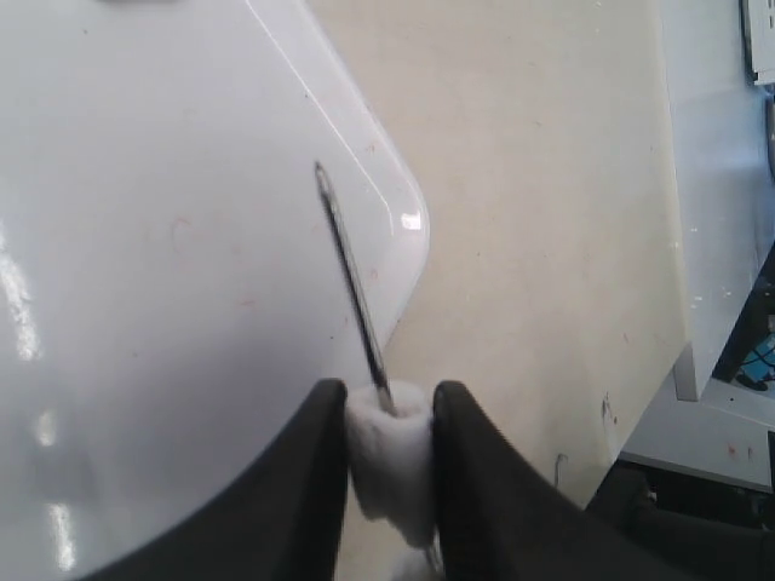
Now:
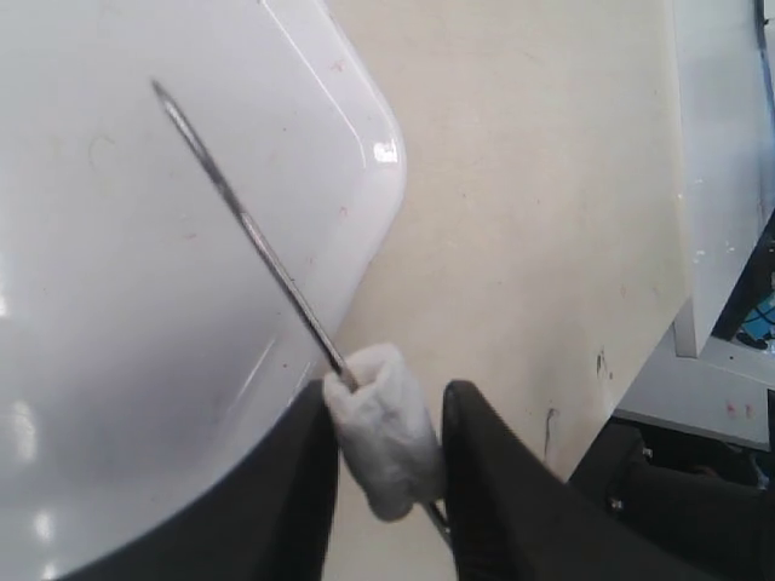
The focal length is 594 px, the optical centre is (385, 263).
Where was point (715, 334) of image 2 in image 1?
[714, 376]
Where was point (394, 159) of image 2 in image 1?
[418, 226]
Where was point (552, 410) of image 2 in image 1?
[561, 455]
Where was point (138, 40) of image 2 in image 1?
[213, 137]
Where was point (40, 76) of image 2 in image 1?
[138, 174]
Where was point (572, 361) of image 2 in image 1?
[578, 407]
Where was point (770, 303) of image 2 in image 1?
[768, 345]
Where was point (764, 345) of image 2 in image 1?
[764, 387]
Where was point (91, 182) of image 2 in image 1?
[175, 260]
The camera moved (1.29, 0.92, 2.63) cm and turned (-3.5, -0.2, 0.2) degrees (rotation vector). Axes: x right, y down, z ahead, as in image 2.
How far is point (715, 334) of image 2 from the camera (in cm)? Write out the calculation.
Match in image 1: (714, 376)
Lens distortion: small
With the camera's turn undone = (714, 376) rotated by (3.5, 0.2, -0.2) degrees = (714, 338)
Disparity in y = 338 - 334 = 4 px, too small to triangulate
Estimated depth ≈ 146.5 cm
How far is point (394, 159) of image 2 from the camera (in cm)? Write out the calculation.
Match in image 1: (418, 226)
Lens distortion: small
With the camera's turn undone = (418, 226) rotated by (3.5, 0.2, -0.2) degrees = (420, 189)
Disparity in y = 189 - 159 = 30 px
Pixels from centre = 189 - 263 = -74 px
Depth = (focal length × move down - pixels from centre × move ahead) / disparity = (594 × 0.92 - (-74) × 2.63) / 30 = (546.48 - (-194.62)) / 30 = 741.1 / 30 = 24.7 cm
